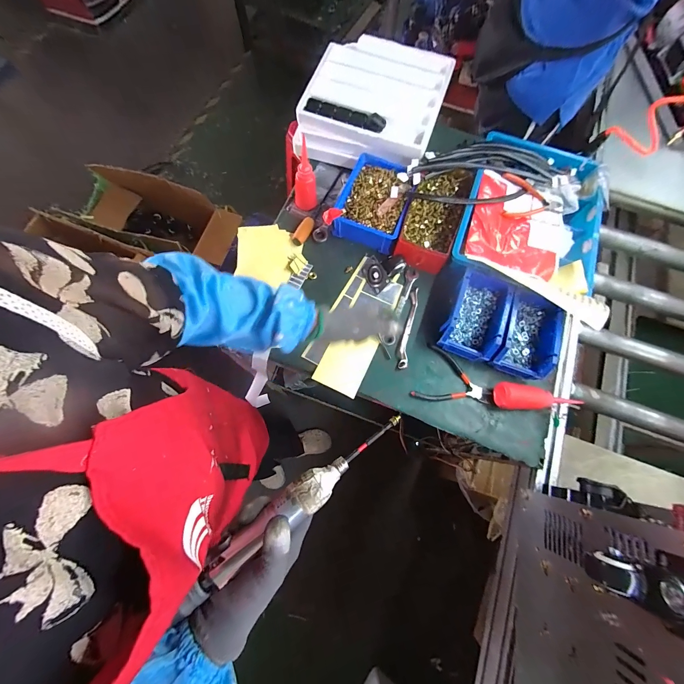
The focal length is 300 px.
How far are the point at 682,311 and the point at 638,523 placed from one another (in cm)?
66.1

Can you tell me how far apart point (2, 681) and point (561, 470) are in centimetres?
75.4

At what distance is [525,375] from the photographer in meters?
0.591

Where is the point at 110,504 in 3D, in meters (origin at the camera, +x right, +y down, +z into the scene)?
(-0.144, 0.101, 0.186)

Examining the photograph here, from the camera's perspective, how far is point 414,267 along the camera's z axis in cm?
68.0

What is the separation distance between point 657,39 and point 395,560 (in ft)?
7.098

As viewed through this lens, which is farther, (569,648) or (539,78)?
(539,78)

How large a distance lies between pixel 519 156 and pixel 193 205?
131.6 cm

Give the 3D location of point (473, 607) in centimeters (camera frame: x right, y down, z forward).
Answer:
(48.9, 98.6, 110.8)

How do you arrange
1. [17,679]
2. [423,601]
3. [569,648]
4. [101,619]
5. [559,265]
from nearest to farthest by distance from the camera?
[17,679]
[101,619]
[569,648]
[559,265]
[423,601]

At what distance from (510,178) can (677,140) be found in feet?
1.998

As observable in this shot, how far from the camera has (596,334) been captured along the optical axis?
69.0 cm

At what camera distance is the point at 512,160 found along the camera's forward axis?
68.8 cm

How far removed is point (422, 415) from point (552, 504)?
9.51 inches

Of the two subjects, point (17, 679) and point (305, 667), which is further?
point (305, 667)

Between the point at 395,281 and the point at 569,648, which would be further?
the point at 395,281

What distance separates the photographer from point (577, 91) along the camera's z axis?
0.706 metres

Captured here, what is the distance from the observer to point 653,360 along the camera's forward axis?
0.693 metres

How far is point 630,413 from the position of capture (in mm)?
649

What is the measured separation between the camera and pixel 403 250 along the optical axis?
64.7 centimetres

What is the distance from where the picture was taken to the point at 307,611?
1.457 meters

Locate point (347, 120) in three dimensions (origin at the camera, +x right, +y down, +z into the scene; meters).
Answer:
(0.012, -0.505, 0.678)

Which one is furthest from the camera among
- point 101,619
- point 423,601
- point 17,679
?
point 423,601
